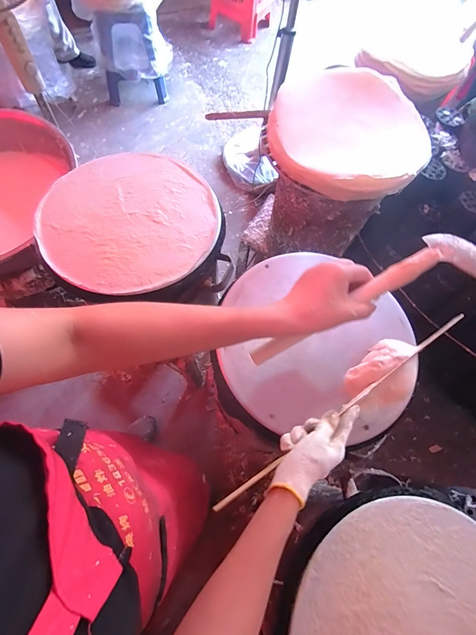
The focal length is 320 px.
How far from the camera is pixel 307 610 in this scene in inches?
16.59

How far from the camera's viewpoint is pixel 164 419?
1.33 meters

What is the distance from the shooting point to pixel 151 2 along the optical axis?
1.63 m

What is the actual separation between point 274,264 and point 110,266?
329 millimetres

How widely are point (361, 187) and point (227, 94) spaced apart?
2.00m

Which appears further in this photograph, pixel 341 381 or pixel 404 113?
pixel 404 113

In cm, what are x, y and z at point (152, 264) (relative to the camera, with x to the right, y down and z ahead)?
(-17.1, -10.6, 63.1)

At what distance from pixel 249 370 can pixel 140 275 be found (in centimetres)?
28.0

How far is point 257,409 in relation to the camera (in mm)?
540

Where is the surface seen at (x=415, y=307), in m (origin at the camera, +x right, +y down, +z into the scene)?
(0.610, -0.035, 1.088)

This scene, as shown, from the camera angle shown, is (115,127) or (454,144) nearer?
(454,144)

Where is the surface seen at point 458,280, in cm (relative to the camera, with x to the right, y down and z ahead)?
(69.6, -11.6, 99.7)

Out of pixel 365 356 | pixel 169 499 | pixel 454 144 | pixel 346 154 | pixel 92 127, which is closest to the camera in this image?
pixel 169 499

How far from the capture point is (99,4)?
63.13 inches

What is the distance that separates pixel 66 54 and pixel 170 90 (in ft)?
2.09

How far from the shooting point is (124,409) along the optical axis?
1303 millimetres

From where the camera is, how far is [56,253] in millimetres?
630

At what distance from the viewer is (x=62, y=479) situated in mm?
254

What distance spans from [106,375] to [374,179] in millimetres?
1217

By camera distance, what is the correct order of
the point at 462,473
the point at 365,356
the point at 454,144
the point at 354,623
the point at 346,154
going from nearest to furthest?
the point at 354,623, the point at 365,356, the point at 346,154, the point at 454,144, the point at 462,473

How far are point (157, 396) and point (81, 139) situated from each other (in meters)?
1.56

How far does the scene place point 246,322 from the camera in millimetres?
326

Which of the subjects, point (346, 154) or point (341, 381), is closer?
point (341, 381)
